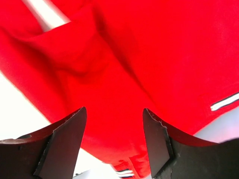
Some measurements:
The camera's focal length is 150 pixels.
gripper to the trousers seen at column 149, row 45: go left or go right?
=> right
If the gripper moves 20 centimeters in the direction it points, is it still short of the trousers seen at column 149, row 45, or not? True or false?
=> false
